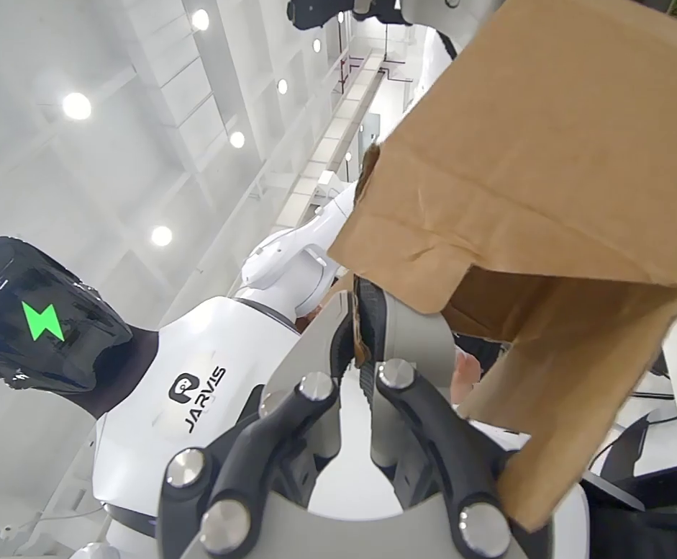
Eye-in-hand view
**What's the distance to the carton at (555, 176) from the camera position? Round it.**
3 in

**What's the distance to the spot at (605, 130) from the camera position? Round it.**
3 in

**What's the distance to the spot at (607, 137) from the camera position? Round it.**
3 in

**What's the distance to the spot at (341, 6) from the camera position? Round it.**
7 in

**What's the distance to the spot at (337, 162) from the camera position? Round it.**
251 in

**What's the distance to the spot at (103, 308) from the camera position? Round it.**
20 in

